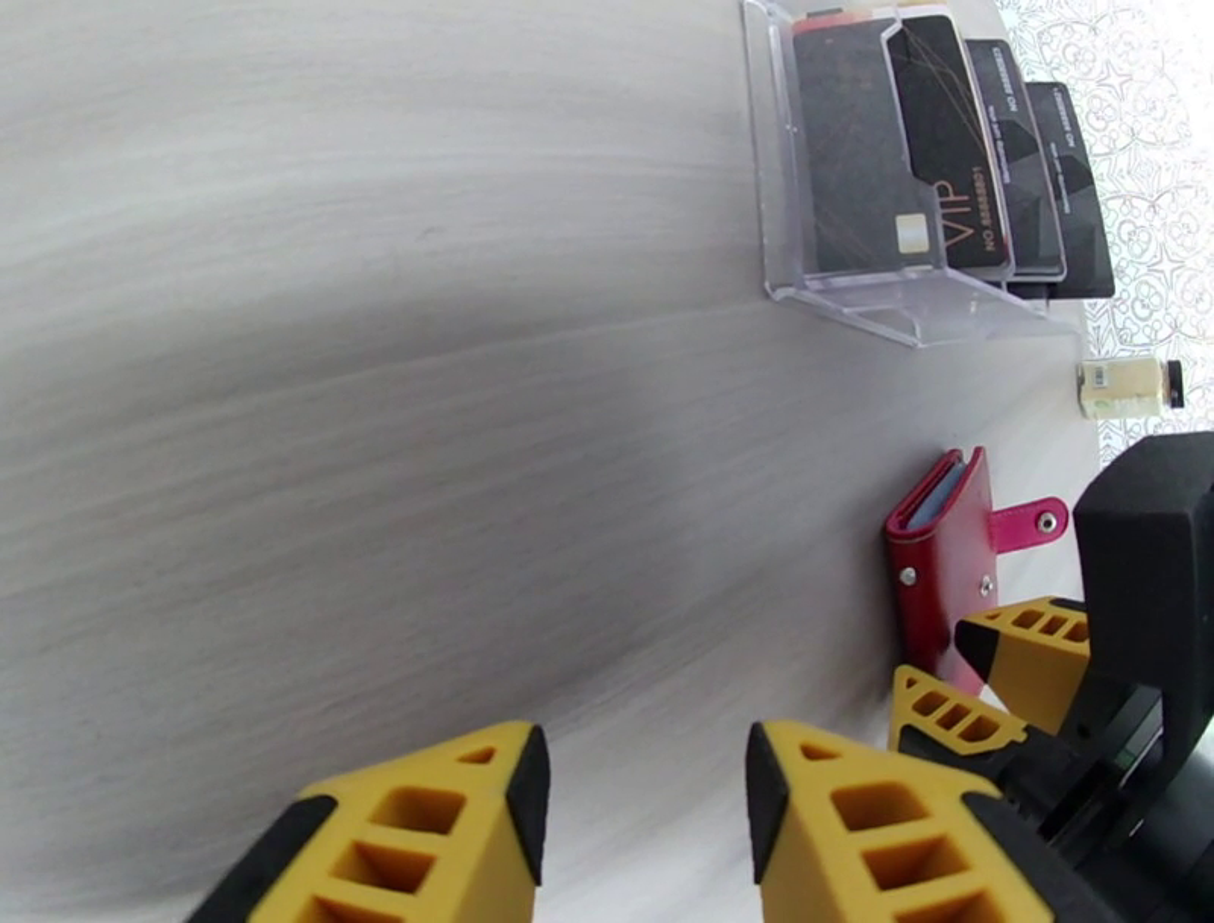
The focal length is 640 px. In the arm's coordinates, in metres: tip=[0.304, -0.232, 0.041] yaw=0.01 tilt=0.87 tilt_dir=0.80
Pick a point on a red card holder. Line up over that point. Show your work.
Red card holder: pixel (946, 582)
Spot straight below the gripper: (530, 718)
Offset right in the picture ≈ 0.149 m
Offset up in the picture ≈ 0.016 m
Picture right, in the arm's axes = (cos(yaw), sin(yaw)) = (cos(0.01), sin(0.01)) = (1.000, 0.010)
Picture up, in the arm's axes = (-sin(yaw), cos(yaw)) = (-0.010, 1.000)
Move = offset right * picture right + offset up * picture up = 0.149 * (1.000, 0.010) + 0.016 * (-0.010, 1.000) = (0.149, 0.017) m
New position = tip + move = (0.304, -0.232) + (0.149, 0.017) = (0.453, -0.215) m
Length of the move = sqrt(0.149^2 + 0.017^2) = 0.150 m
Lined up to begin with (within 0.02 m)? 0.150 >= 0.02, so no
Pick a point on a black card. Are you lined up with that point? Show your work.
Black card: pixel (1034, 228)
Spot straight below the gripper: (530, 718)
Offset right in the picture ≈ 0.126 m
Offset up in the picture ≈ 0.124 m
Picture right, in the arm's axes = (cos(yaw), sin(yaw)) = (cos(0.01), sin(0.01)) = (1.000, 0.010)
Picture up, in the arm's axes = (-sin(yaw), cos(yaw)) = (-0.010, 1.000)
Move = offset right * picture right + offset up * picture up = 0.126 * (1.000, 0.010) + 0.124 * (-0.010, 1.000) = (0.125, 0.125) m
New position = tip + move = (0.304, -0.232) + (0.125, 0.125) = (0.429, -0.107) m
Length of the move = sqrt(0.125^2 + 0.125^2) = 0.177 m
Lined up (within 0.02 m)? 0.177 >= 0.02, so no
